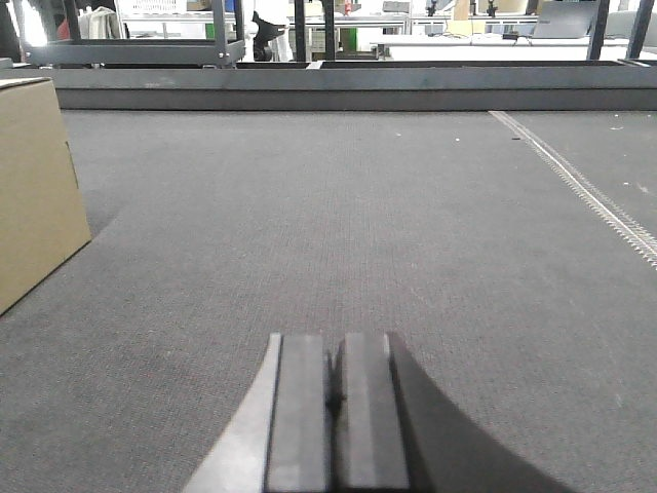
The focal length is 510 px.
For my depth test, please say which of the point at [320, 310] and the point at [181, 215] is the farther object.

The point at [181, 215]

How far does the camera sit from the box at [34, 184]? Say it as you would aloud.

Seventeen inches

Farther one, the point at [265, 346] or the point at [71, 271]?

The point at [71, 271]

What depth does the camera see the point at [194, 332] at? Say it as you would aloud.

Fourteen inches

Let me know how far beyond the point at [100, 469] the point at [548, 147] sits along the viewing direction. Say it as you would aloud.

Nineteen inches

need distance the box at [34, 184] to the point at [181, 215]
Say it as you would aloud.

Six inches

Can you measure the point at [71, 271] to the point at [548, 147]? Say it as you would aloud.

Twenty-five inches

